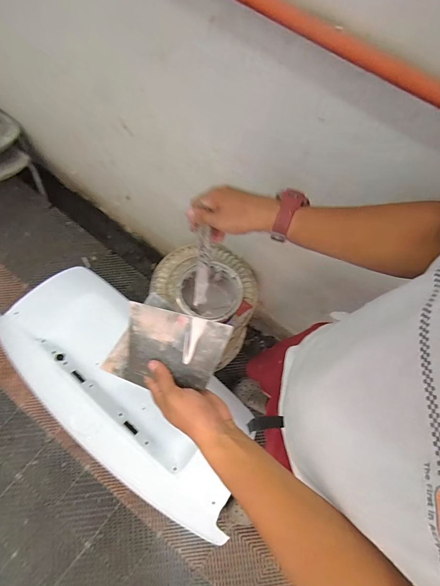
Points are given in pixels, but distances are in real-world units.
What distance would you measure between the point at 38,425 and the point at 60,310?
0.629 m

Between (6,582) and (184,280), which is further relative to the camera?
(6,582)

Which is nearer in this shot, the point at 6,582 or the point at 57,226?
the point at 6,582

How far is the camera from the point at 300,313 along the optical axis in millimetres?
1094

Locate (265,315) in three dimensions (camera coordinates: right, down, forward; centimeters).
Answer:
(19.2, 10.5, 138.4)

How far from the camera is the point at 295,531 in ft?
1.028

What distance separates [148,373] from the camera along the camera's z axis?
436mm

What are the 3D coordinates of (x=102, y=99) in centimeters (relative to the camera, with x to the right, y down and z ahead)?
(-29.5, -47.9, 80.2)

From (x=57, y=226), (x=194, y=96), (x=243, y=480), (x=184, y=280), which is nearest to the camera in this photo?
(x=243, y=480)

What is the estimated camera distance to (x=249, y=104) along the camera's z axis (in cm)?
54.2

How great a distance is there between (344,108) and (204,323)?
1.105 feet

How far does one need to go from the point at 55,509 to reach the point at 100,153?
1.377 meters

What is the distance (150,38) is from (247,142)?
23.1 centimetres

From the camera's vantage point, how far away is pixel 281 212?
0.463 metres

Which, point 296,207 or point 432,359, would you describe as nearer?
point 432,359

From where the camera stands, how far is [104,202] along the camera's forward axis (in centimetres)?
151.7

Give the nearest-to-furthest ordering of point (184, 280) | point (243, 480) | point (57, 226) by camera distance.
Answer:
point (243, 480) → point (184, 280) → point (57, 226)

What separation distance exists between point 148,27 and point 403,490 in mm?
704

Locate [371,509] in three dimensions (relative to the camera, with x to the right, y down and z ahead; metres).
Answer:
(0.138, 0.199, 0.283)

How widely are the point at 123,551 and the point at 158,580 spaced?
0.555 ft

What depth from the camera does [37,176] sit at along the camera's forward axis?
155.6cm

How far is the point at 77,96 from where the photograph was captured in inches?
34.20

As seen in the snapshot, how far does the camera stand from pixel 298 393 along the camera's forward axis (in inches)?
19.06
